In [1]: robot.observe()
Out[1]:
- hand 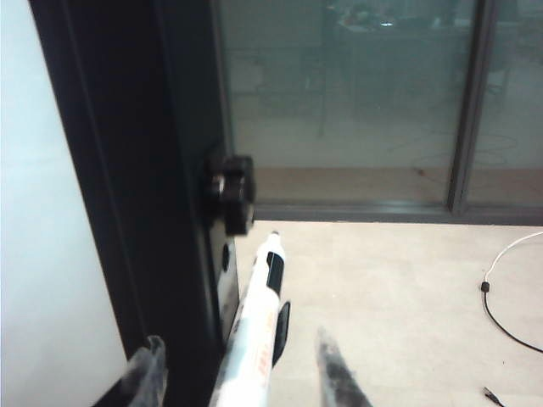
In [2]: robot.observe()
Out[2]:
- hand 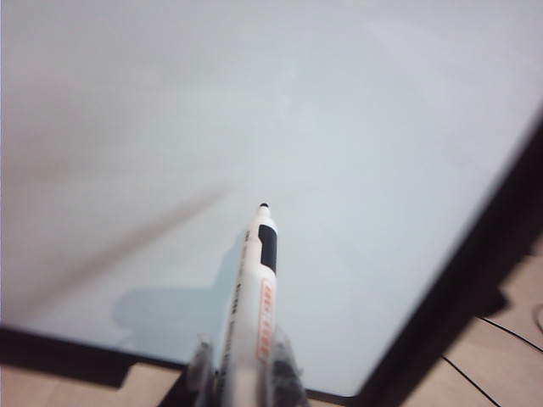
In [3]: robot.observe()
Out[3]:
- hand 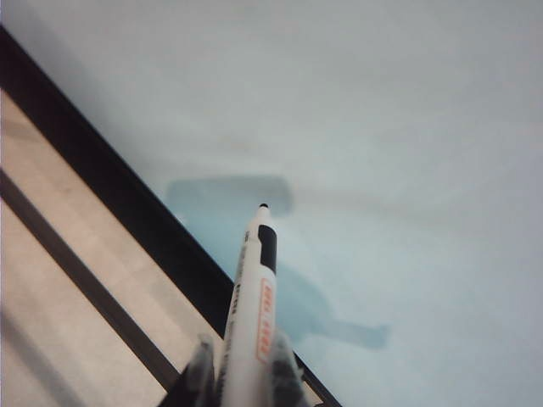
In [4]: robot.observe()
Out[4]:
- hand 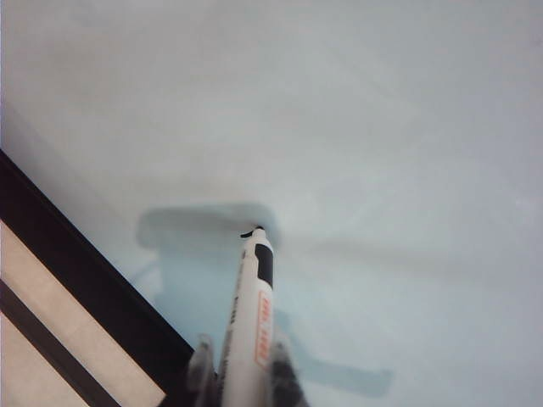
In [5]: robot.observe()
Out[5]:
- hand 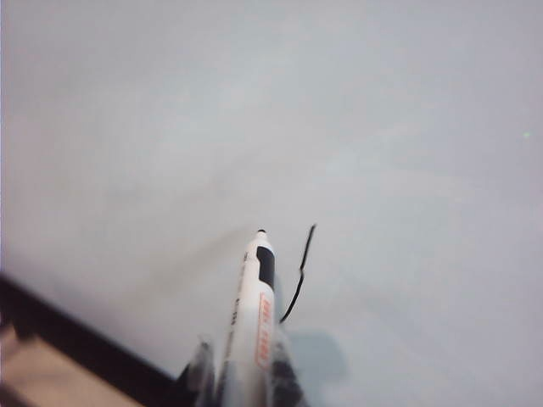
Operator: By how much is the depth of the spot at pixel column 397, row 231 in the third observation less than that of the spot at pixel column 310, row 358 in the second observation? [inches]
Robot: 6.1 inches
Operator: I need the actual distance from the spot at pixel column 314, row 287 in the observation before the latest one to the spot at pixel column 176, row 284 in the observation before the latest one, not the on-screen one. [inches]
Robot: 4.7 inches
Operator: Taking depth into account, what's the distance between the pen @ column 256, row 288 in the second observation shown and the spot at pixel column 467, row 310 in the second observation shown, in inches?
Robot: 7.9 inches
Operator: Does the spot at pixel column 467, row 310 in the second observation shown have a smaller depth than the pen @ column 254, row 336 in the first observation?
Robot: no
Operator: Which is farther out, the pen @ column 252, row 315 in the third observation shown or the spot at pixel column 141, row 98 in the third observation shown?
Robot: the spot at pixel column 141, row 98 in the third observation shown
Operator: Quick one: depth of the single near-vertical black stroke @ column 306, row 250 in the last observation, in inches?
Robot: 9.5 inches
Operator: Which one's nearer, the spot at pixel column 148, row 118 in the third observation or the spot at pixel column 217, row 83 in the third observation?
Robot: the spot at pixel column 217, row 83 in the third observation
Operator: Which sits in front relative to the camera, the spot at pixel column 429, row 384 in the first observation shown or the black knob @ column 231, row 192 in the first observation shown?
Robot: the black knob @ column 231, row 192 in the first observation shown
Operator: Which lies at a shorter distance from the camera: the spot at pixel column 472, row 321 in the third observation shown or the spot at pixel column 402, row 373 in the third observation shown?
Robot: the spot at pixel column 472, row 321 in the third observation shown
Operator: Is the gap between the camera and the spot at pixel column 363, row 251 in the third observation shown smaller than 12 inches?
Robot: yes
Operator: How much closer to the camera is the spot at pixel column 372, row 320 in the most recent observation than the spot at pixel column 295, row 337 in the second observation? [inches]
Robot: 3.3 inches
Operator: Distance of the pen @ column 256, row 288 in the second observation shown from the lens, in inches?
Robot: 5.1 inches
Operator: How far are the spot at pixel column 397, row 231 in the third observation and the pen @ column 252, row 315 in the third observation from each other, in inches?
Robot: 3.9 inches
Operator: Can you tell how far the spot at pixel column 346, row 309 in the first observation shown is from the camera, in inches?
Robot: 51.3 inches
